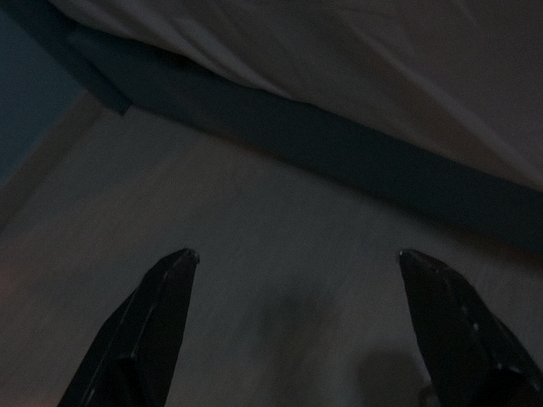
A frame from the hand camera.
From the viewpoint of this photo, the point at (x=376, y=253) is 53.0 centimetres away.
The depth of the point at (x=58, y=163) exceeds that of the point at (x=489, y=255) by 33.3 centimetres.
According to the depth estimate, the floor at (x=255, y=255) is 58.0 centimetres from the camera.
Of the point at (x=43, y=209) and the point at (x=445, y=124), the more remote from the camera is the point at (x=43, y=209).
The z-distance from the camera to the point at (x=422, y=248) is 51.5 centimetres.
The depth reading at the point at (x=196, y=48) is 41.5 centimetres.
